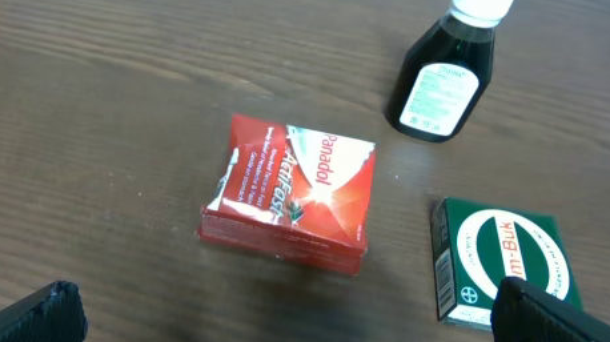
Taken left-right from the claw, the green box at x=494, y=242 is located 112 mm to the right.
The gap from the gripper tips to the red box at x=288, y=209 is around 122 mm.
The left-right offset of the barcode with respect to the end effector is 87 mm to the right.
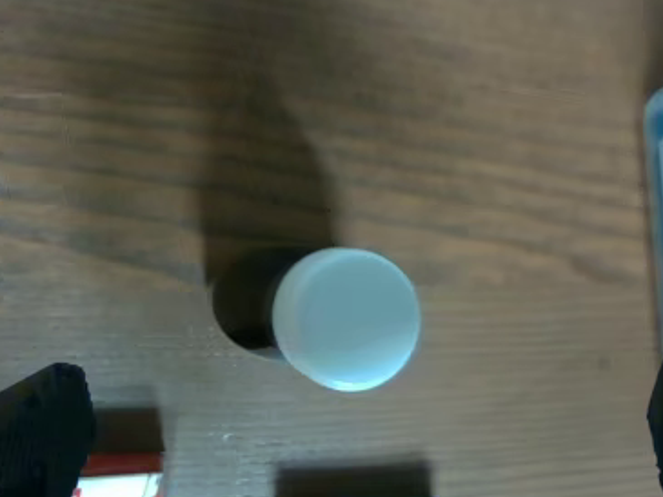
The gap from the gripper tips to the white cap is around 30 mm.
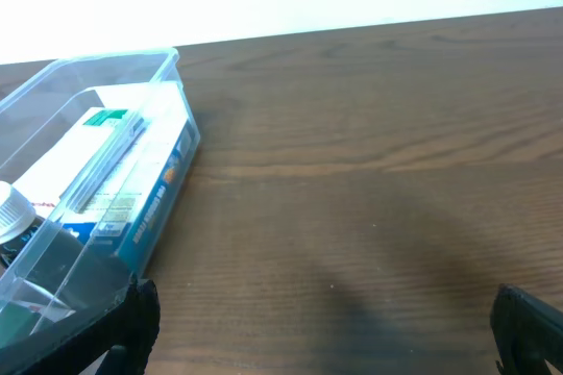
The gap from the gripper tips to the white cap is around 179 mm.
